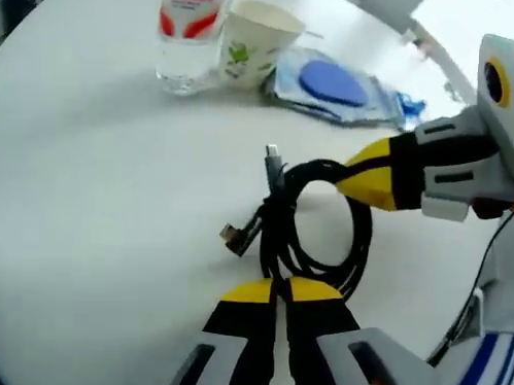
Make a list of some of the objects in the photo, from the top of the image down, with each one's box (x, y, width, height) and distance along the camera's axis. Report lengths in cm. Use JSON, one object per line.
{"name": "white paper cup", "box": [218, 0, 87, 89], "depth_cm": 14.9}
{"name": "blue wet wipes pack", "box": [262, 46, 144, 83], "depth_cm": 24.2}

